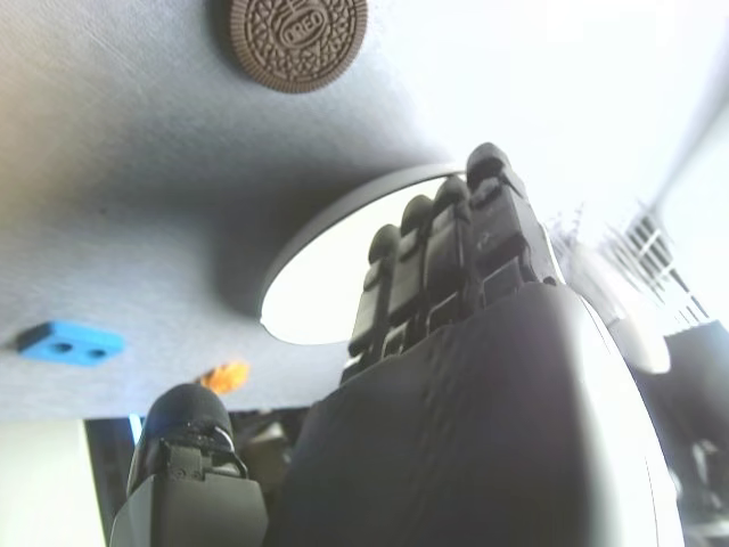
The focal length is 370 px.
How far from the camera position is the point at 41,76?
0.102m

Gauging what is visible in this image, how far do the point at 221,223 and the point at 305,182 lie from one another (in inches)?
1.83

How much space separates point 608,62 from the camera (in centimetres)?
22.8

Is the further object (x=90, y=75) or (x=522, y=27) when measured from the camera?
(x=522, y=27)

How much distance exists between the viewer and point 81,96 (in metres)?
0.111

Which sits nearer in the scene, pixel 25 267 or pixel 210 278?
pixel 25 267

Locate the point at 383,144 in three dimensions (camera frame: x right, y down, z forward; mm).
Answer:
(-4, -76, 194)

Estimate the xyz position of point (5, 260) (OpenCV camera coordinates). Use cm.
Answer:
(-15.0, -1.2, 14.2)

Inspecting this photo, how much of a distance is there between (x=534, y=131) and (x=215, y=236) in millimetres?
211

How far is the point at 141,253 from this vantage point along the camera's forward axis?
177 millimetres

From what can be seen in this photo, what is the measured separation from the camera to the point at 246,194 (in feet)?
0.586

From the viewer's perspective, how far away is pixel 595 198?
0.407 meters

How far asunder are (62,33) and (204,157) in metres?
0.058

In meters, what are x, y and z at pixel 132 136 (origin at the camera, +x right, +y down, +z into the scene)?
(-0.090, -0.054, 0.129)

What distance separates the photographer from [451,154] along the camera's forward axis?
0.229 meters

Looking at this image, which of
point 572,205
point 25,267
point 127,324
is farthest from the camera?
point 572,205

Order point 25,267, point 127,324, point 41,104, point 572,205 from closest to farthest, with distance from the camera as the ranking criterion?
point 41,104 → point 25,267 → point 127,324 → point 572,205

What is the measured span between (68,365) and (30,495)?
365mm

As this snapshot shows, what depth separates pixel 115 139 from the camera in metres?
0.127

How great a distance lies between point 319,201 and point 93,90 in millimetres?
110

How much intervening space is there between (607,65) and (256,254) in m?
0.245

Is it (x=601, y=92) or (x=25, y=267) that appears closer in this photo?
(x=25, y=267)

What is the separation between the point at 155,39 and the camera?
0.359ft
